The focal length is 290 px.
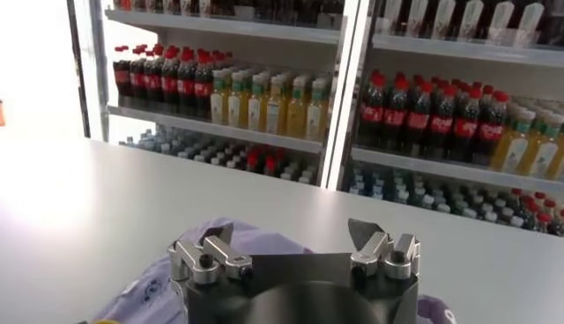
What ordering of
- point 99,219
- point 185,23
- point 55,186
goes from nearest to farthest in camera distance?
1. point 99,219
2. point 55,186
3. point 185,23

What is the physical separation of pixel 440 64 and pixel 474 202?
0.542 metres

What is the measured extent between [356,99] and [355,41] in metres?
0.159

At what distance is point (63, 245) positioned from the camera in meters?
0.301

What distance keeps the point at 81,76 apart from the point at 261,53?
2.341 ft

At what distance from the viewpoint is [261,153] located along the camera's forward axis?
1198mm

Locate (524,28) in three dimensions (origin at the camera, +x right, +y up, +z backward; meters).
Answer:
(0.669, 0.382, -0.811)

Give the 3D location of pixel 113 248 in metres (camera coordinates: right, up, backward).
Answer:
(-0.181, -0.087, -0.304)

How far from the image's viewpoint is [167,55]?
109.8 cm

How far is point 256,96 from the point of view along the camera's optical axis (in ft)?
3.399

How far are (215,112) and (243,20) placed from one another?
33.3 cm

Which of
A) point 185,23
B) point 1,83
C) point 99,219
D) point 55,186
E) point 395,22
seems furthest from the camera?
point 1,83

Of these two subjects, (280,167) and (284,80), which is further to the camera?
(280,167)

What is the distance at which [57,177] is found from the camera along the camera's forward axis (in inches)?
16.99

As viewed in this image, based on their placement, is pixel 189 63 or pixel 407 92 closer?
pixel 407 92

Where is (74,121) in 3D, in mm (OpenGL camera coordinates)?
(-1377, 283, -1890)

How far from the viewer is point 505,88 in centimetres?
112.2

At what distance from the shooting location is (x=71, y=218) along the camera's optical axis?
0.343m

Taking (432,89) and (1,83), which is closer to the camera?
(432,89)

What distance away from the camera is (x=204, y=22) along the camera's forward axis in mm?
1000

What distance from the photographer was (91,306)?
0.778ft

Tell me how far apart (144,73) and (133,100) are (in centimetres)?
12.7

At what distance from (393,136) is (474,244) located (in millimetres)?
621
